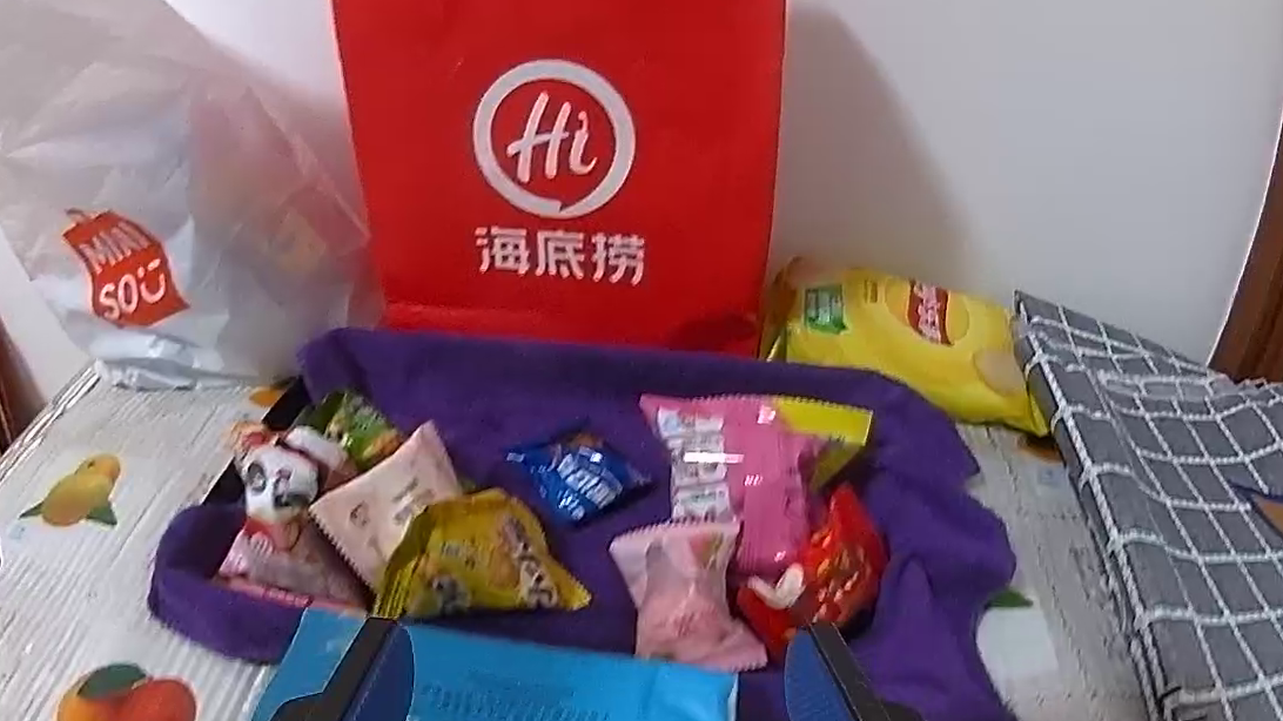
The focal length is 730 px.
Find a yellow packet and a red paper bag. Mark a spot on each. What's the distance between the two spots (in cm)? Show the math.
Yellow packet: pixel (481, 560), depth ≈ 28.4 cm
Red paper bag: pixel (575, 120), depth ≈ 33.2 cm
Gap across the image ≈ 21.0 cm
Depth gap = 33.2 − 28.4 = 4.8 cm
Distance = √(gap across the image² + depth gap²) = √(21.0² + 4.8²) = 21.5 cm
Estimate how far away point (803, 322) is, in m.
0.41
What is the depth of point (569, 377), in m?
0.41
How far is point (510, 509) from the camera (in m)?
0.32
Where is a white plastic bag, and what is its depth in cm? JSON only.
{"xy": [128, 202], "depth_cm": 33.3}
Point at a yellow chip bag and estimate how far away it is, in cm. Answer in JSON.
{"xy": [909, 331], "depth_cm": 41.0}
